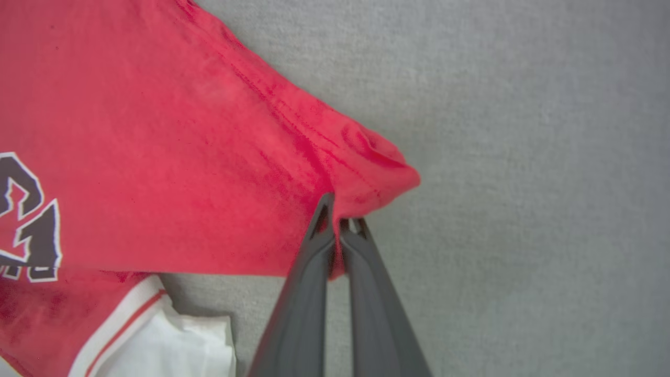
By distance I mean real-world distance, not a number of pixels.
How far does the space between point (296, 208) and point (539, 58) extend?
18.2cm

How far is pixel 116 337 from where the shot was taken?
0.451 ft

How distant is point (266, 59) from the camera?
0.154 metres

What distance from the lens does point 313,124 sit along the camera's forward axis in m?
0.147

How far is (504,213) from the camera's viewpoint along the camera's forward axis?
0.522 ft

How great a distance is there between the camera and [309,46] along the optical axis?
15.5cm

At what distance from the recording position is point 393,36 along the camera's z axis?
6.15 inches

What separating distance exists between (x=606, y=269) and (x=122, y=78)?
1.107 feet

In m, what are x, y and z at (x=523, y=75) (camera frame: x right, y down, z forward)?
(0.120, -0.070, 0.159)

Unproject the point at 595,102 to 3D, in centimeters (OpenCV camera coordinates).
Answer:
(17.4, -5.5, 16.1)

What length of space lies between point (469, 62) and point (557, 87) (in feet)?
0.202

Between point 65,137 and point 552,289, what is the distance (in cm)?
33.0

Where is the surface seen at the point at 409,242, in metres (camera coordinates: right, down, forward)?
(0.047, 0.035, 0.158)

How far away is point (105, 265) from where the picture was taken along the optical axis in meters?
0.152

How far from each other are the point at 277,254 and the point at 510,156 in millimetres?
156

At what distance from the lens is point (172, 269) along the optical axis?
157 millimetres

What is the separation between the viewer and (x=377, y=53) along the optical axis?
15.6 cm

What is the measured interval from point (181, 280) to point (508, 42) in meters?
0.257
